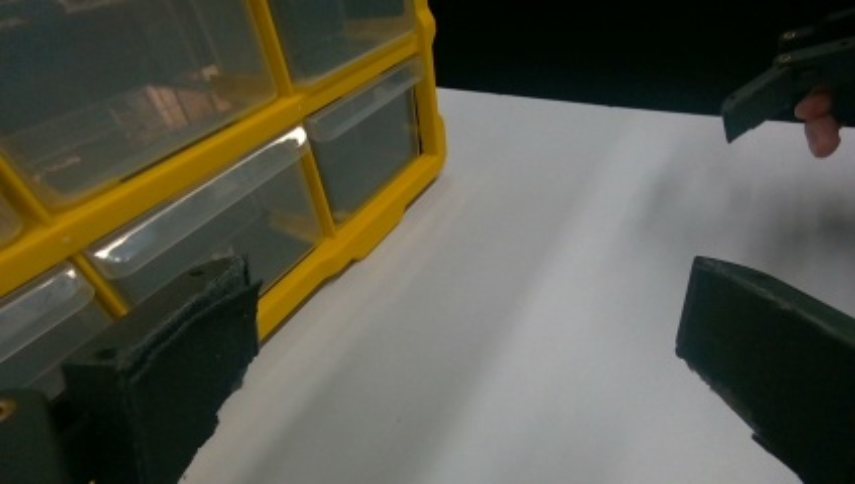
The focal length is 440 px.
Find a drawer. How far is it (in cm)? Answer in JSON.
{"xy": [245, 216], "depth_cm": 23.2}
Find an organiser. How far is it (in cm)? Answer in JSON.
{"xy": [134, 75], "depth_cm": 17.0}
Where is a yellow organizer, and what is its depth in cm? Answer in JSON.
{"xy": [220, 126], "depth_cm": 20.4}
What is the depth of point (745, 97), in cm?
23.4
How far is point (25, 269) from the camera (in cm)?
14.8
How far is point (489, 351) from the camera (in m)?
0.239
